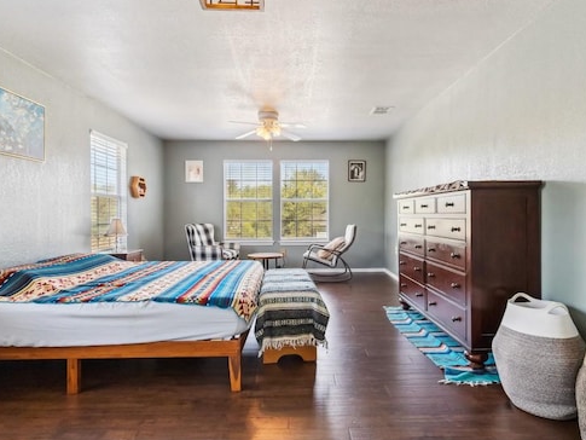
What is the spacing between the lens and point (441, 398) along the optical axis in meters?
2.10

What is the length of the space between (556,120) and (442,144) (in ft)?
6.17

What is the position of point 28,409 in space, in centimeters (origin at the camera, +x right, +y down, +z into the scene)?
(-147, 105, 207)

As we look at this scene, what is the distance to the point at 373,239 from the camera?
22.9ft

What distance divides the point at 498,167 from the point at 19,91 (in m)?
4.11

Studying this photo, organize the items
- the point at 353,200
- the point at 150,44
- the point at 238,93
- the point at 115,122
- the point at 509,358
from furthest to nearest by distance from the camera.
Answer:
1. the point at 353,200
2. the point at 115,122
3. the point at 238,93
4. the point at 150,44
5. the point at 509,358

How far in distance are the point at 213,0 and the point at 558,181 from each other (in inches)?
97.7

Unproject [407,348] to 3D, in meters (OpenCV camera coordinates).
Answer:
(0.91, 1.01, 2.87)

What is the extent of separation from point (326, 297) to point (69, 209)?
3.10 metres

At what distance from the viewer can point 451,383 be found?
228cm

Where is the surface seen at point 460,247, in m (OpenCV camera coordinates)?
(1.18, 0.19, 2.56)

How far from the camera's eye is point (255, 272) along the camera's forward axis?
10.9 feet

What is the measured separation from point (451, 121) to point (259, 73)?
2091mm

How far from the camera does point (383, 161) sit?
6.98 metres

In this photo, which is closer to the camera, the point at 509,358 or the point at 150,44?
the point at 509,358

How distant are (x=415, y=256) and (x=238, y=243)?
13.2 ft

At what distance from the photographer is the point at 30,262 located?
337 centimetres

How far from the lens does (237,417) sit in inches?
76.3

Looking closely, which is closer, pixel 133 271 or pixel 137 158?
pixel 133 271

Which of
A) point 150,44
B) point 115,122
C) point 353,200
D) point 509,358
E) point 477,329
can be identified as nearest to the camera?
point 509,358

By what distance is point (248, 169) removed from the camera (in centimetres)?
699

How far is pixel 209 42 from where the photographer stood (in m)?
2.96

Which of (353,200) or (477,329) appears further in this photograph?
(353,200)
